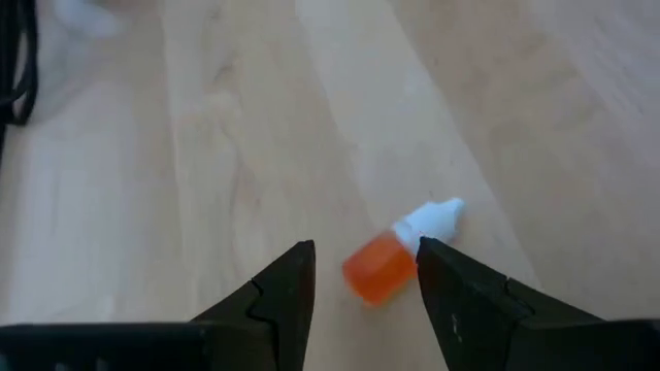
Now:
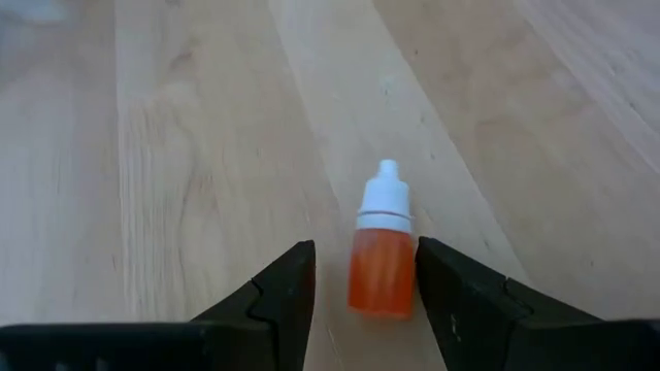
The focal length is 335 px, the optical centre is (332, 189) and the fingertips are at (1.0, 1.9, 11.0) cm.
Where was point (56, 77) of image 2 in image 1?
[116, 88]
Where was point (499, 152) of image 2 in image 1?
[512, 158]
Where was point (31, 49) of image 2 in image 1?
[93, 62]
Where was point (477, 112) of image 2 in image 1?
[492, 119]
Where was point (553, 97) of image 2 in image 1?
[565, 104]
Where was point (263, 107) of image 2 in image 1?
[297, 116]
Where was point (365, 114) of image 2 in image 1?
[388, 122]
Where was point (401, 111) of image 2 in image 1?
[421, 118]
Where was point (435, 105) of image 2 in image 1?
[453, 112]
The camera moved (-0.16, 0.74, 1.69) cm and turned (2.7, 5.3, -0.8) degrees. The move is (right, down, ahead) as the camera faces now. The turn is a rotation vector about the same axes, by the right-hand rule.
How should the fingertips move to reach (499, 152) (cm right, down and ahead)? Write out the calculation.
In image 1: (512, 158)
Lens distortion: small
Without the rotation = (512, 158) rotated by (-2.7, -5.3, 0.8) degrees = (474, 177)
Shift in x = 474 - 499 = -25 px
Pixels from centre = 474 - 332 = 142 px
Depth = (focal length * move right - pixels from centre * move ahead) / shift = (335 * (-0.16) - 142 * 1.69) / (-25) = (-53.6 - 239.98) / (-25) = -293.58 / (-25) = 11.7 cm
Right of the camera = (x - centre x) * depth / focal length = (499 - 332) * 11.7 / 335 = 5.8 cm
Down from the camera = (y - centre y) * depth / focal length = (152 - 189) * 11.7 / 335 = -1.3 cm
From the fingertips = (right, down, depth) - fingertips = (5.8, -1.3, 11.7) - (1.0, 1.9, 11.0) = (4.8, -3.2, 0.7) cm
Between the fingers? no
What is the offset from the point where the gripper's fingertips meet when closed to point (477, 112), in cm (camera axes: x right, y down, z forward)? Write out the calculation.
In image 1: (492, 119)
Lens distortion: small
Without the rotation = (492, 119) rotated by (-2.7, -5.3, 0.8) degrees = (455, 140)
Shift in y = 140 - 112 = 28 px
Pixels from centre = 140 - 189 = -49 px
Depth = (focal length * move down - pixels from centre * move ahead) / shift = (335 * 0.74 - (-49) * 1.69) / 28 = (247.9 - (-82.81)) / 28 = 330.71 / 28 = 11.8 cm
Right of the camera = (x - centre x) * depth / focal length = (477 - 332) * 11.8 / 335 = 5.1 cm
Down from the camera = (y - centre y) * depth / focal length = (112 - 189) * 11.8 / 335 = -2.7 cm
From the fingertips = (right, down, depth) - fingertips = (5.1, -2.7, 11.8) - (1.0, 1.9, 11.0) = (4.1, -4.6, 0.8) cm
Between the fingers? no
